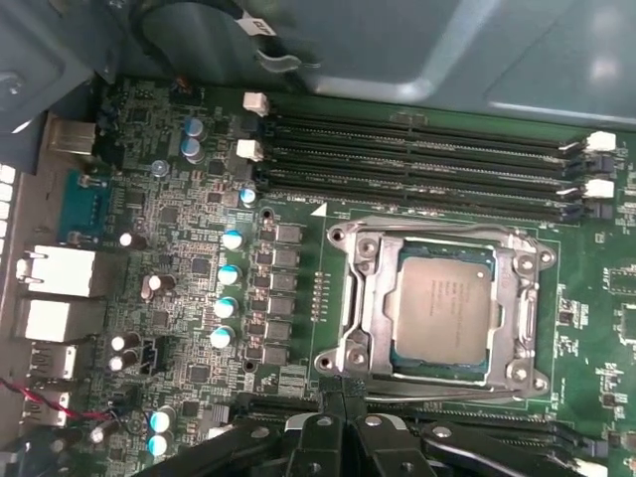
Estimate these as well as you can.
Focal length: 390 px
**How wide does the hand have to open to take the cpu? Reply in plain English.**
The width of the cpu is 43 millimetres.

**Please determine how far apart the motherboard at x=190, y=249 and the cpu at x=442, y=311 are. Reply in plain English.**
A straight line from the motherboard to the cpu would be 114 millimetres long.

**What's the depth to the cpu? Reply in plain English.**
In this image, the depth of the cpu is roughly 169 millimetres.

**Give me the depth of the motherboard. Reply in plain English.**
The z-distance from the camera to the motherboard is 177 millimetres.

